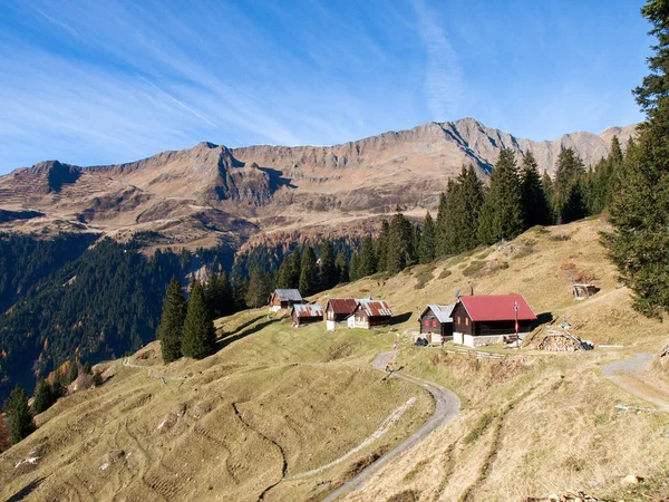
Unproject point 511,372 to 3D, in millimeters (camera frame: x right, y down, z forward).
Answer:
(15091, 10330, 37031)

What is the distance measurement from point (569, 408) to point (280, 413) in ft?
94.6

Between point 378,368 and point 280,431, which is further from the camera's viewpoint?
point 378,368

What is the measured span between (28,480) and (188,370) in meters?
30.2

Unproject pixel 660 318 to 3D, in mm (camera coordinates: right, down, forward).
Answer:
(25546, 5284, 33969)

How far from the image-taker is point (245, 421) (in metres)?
44.8

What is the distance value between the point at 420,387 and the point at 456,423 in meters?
13.4

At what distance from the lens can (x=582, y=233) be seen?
7706 centimetres

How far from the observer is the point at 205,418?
46594mm

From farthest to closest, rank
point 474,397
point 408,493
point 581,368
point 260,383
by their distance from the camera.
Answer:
point 260,383 → point 474,397 → point 581,368 → point 408,493

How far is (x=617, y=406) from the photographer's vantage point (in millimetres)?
21141

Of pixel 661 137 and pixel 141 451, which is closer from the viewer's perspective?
pixel 661 137

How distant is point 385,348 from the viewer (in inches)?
2365

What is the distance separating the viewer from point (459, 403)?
36.4 meters

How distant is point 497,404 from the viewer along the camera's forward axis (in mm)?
28656

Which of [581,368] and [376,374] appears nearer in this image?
[581,368]

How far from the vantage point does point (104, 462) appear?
45.8 m

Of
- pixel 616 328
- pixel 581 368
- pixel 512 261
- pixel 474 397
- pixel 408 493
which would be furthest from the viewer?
pixel 512 261

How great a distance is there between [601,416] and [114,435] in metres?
51.7

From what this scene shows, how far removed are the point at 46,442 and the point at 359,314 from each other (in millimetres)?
49654

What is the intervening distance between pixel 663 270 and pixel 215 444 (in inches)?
1605

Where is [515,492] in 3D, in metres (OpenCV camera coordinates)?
(6.83, 9.11, 16.36)

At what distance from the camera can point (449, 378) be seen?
42.6m
